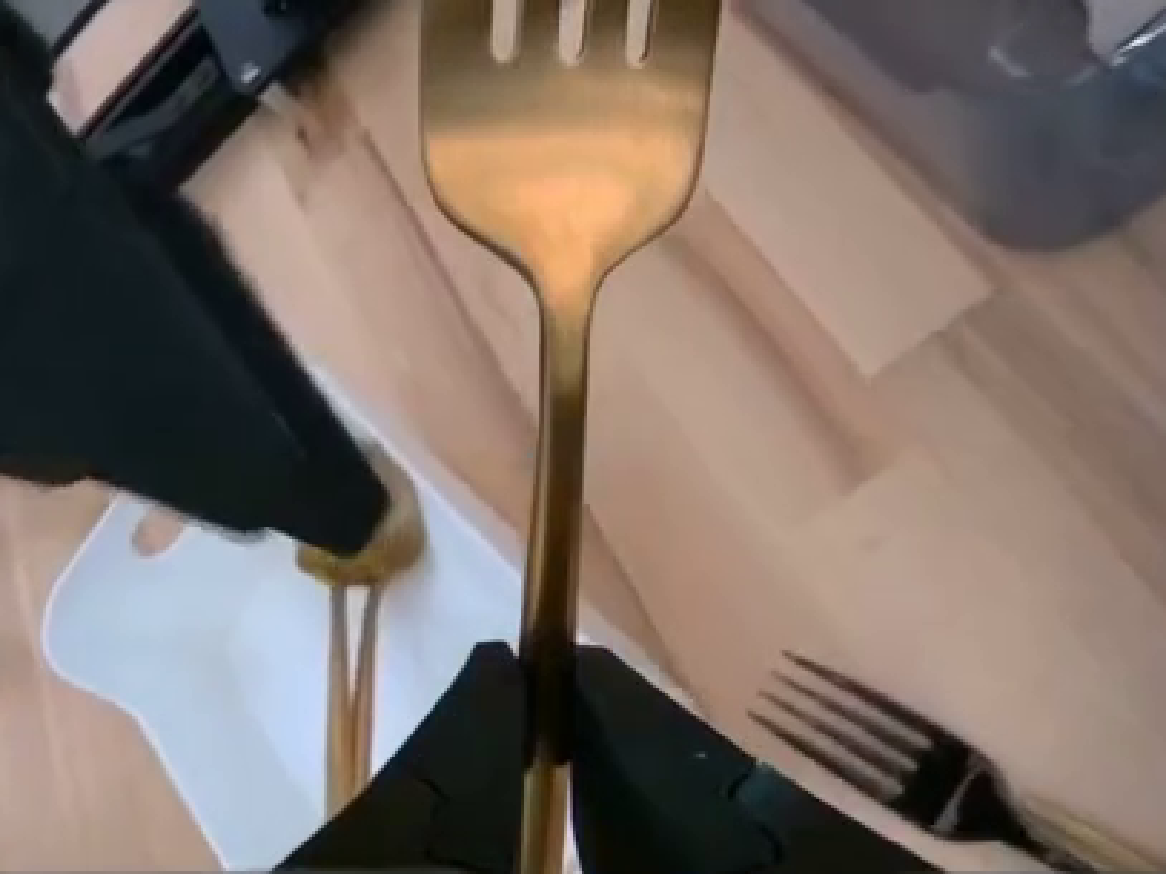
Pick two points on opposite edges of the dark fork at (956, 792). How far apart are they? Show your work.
Real span ~ 2.4 cm
Opposite edges: (933, 832), (982, 751)
Span in pixels = sqrt((982 - 933)**2 + (832 - 751)**2) = 95 px
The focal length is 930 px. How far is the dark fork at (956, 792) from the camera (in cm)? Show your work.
Distance from the camera = focal length * real span / span in pixels = 930 * 2.4 / 95 = 23.5 cm
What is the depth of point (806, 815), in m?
0.067
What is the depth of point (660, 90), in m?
0.090
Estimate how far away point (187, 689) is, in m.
0.349
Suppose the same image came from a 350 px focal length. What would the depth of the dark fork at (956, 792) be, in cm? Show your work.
Distance from the camera = focal length * real span / span in pixels = 350 * 2.4 / 95 = 8.8 cm
